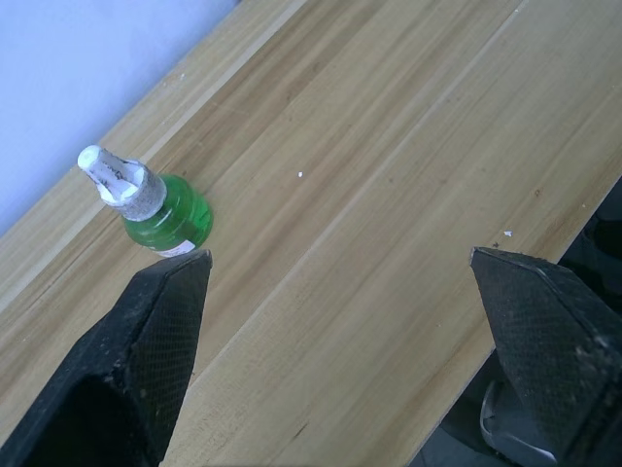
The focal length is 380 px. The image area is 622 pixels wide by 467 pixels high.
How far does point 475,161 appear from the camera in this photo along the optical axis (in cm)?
20.4

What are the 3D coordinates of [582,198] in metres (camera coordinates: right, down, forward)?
(0.132, -0.016, 0.182)

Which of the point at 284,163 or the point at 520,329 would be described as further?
the point at 284,163

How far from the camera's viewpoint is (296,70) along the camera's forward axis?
26.8 centimetres

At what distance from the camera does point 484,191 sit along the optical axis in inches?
7.73

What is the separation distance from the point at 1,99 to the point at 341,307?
258mm

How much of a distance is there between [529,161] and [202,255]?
0.18 metres

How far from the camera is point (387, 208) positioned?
20.8 centimetres

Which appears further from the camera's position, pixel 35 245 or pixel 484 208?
pixel 35 245

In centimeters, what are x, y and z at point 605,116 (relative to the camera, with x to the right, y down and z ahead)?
(15.2, -5.9, 19.3)

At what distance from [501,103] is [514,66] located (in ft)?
0.09

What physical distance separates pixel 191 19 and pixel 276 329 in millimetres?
264

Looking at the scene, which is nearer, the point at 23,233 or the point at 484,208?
the point at 484,208

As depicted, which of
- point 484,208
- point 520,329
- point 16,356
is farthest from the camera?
point 16,356

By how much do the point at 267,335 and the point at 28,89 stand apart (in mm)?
233

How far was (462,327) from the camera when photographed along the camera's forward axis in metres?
0.18

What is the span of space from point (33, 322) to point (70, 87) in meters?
0.17

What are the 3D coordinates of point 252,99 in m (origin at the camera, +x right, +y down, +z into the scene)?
(-0.042, -0.093, 0.271)

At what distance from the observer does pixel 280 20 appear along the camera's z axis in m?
0.29

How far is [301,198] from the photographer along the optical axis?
22.6cm

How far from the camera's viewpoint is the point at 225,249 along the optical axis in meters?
0.23

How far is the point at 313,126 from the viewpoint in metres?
0.24

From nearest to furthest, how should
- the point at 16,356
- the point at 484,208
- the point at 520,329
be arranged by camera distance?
the point at 520,329, the point at 484,208, the point at 16,356
